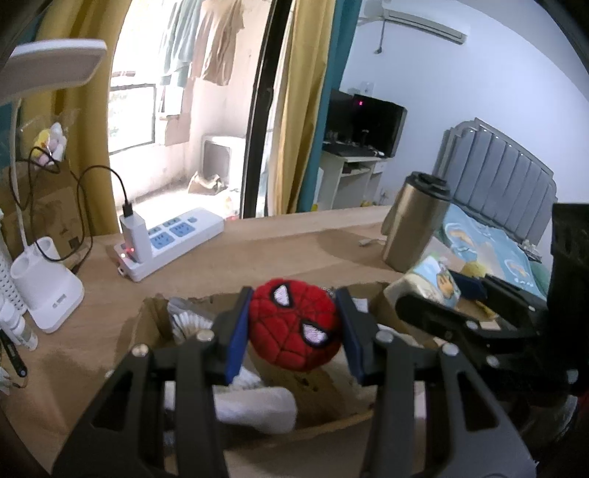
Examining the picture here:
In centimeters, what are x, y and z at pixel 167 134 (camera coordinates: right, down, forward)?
(-124.9, -101.8, 181.6)

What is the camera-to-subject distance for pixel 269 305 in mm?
100

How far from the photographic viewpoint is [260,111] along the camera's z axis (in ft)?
3.310

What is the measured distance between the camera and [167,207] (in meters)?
1.846

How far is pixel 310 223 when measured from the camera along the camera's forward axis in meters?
0.465

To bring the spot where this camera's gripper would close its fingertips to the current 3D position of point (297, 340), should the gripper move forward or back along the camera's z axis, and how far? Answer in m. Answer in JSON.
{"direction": "back", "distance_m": 0.040}

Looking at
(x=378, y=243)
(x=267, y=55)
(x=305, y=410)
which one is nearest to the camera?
(x=305, y=410)

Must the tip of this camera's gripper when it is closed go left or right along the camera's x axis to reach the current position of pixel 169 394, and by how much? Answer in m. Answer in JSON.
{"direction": "left", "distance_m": 0.066}

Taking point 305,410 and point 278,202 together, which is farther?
point 278,202

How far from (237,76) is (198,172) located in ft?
3.907

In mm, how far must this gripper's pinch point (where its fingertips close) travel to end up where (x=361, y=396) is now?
124

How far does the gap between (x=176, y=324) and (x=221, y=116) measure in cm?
246.3

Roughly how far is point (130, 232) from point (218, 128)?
7.724 feet

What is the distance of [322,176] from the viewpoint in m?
1.241

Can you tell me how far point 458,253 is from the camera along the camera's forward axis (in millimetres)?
930

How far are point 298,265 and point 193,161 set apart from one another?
7.706 ft

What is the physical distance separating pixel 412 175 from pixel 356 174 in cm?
125.3

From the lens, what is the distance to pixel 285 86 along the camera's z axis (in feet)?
2.528

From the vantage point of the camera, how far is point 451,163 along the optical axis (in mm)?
1557

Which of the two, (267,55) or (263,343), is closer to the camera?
(263,343)

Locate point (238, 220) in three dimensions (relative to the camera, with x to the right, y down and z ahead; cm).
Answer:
(-10.6, -3.2, 42.8)

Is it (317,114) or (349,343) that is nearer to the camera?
(349,343)

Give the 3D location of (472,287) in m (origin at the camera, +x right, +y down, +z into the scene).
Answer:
(0.146, 0.041, 0.137)

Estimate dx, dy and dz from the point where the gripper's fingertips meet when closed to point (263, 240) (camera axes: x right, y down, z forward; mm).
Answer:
(-52, -30, 259)

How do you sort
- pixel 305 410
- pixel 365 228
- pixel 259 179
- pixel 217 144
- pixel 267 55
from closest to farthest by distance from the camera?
pixel 305 410 → pixel 365 228 → pixel 267 55 → pixel 259 179 → pixel 217 144

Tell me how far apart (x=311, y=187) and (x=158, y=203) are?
157.0 centimetres

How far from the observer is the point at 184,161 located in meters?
2.143
